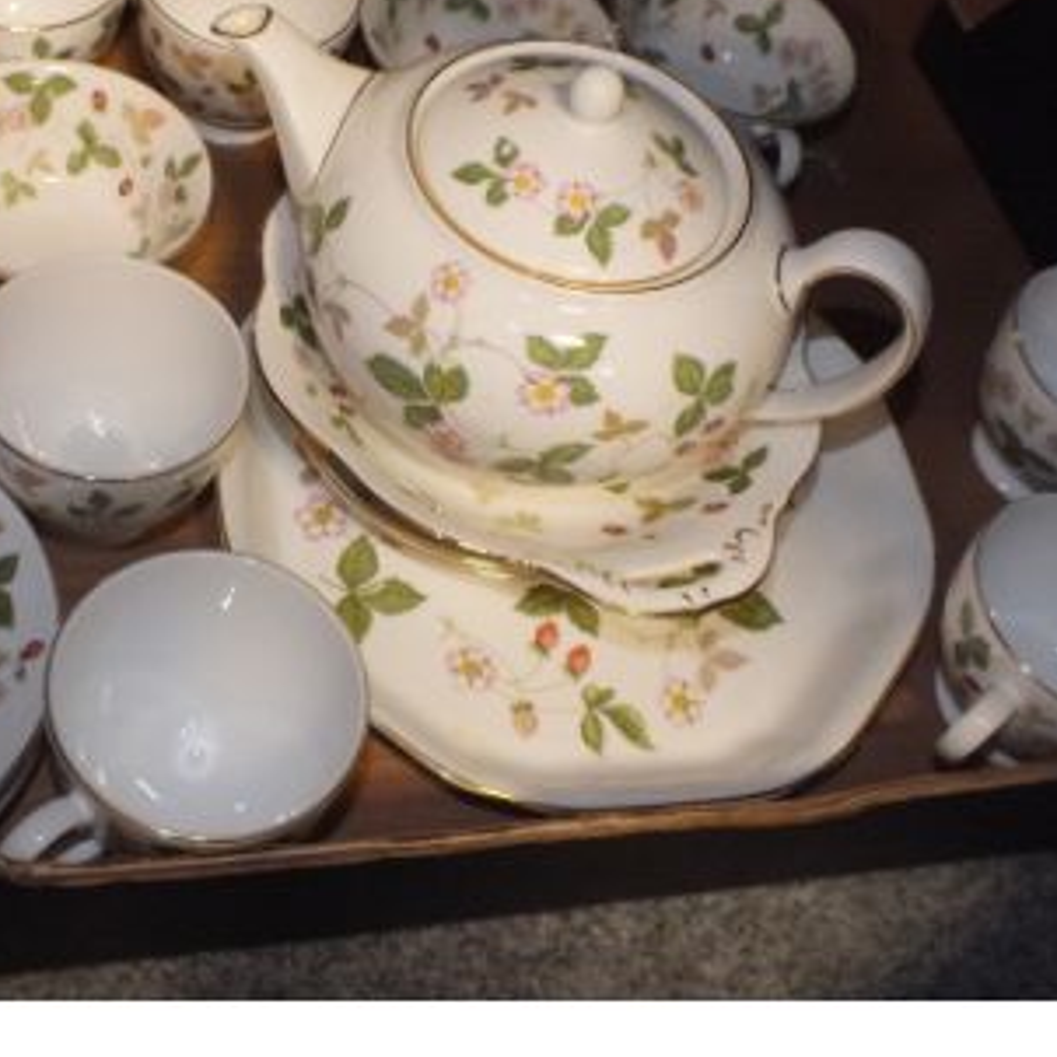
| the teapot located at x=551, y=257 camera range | 63.6 centimetres. |
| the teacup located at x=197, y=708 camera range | 70.2 centimetres. |
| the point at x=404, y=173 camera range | 64.7 centimetres. |
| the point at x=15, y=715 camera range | 68.3 centimetres. |
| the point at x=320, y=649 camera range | 68.5 centimetres. |
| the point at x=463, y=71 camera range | 66.6 centimetres. |
